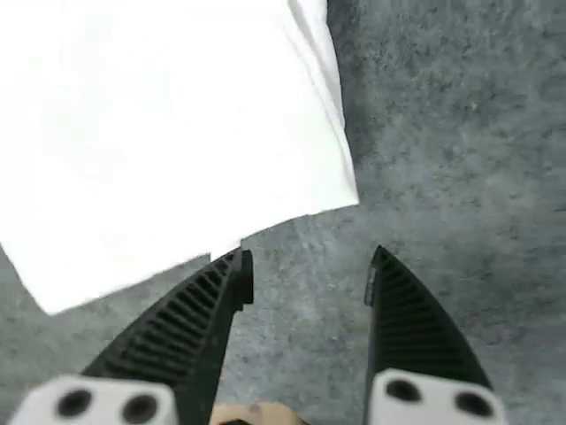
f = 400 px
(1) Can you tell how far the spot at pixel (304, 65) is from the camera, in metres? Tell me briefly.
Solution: Roughly 0.153 m from the viewpoint.
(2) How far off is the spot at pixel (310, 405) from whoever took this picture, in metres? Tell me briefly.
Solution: Approximately 0.209 m.
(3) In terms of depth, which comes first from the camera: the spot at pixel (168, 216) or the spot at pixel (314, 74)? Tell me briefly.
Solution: The spot at pixel (314, 74), it seems.
